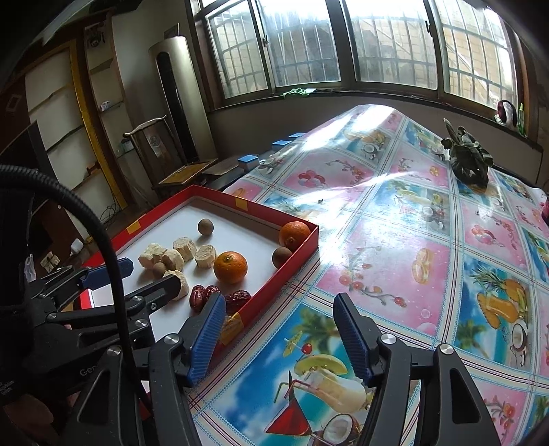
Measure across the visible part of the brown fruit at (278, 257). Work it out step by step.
Real size ≈ 2.1 cm
Edge pixels: (273, 263), (287, 248)
Size in the image = √((287 − 273)² + (263 − 248)²) = 21 px
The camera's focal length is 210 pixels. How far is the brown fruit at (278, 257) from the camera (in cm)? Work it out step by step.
Depth = focal length × real size / size in the image = 210 × 2.1 / 21 = 21.0 cm
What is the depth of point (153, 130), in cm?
130.3
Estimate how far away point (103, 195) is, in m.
1.417
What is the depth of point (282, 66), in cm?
127.2
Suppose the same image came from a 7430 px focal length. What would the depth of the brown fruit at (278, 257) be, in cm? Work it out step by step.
Depth = focal length × real size / size in the image = 7430 × 2.1 / 21 = 743.0 cm
